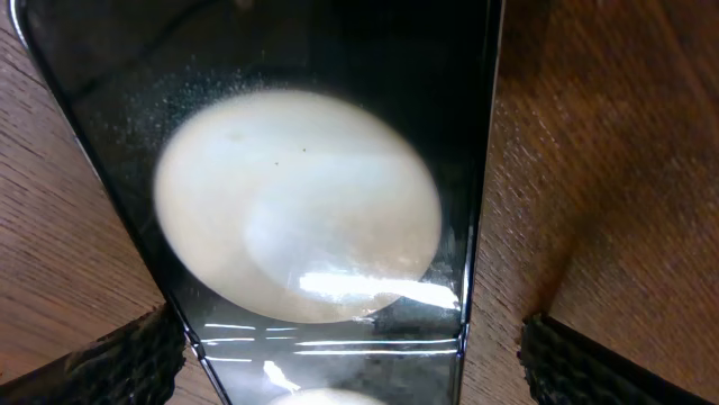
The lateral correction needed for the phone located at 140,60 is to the left.
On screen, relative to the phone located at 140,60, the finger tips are lower.
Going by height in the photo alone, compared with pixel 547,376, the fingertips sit higher.
